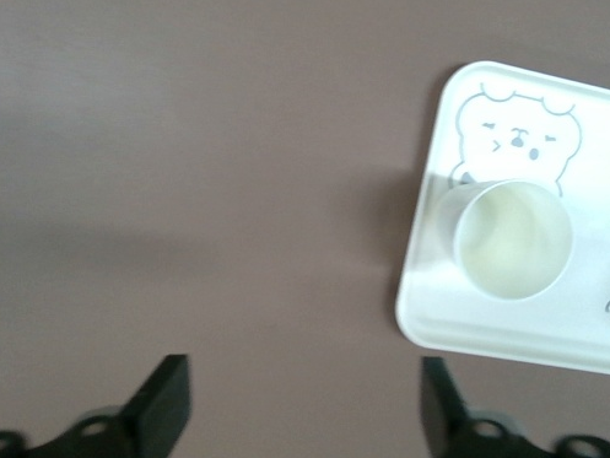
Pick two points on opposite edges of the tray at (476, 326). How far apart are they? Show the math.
Physical span ≈ 22.6 cm
Edges: (556, 364), (596, 87)
Span in pixels = √((596 − 556)² + (364 − 87)²) = 280 px
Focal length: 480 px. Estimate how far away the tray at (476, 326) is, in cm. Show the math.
Depth = focal length × physical span ÷ span in pixels = 480 × 22.6 ÷ 280 = 38.7 cm
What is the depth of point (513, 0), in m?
0.354
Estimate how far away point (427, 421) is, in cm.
14.1
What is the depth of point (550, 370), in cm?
39.7
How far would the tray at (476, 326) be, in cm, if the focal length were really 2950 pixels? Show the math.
Depth = focal length × physical span ÷ span in pixels = 2950 × 22.6 ÷ 280 = 238.1 cm
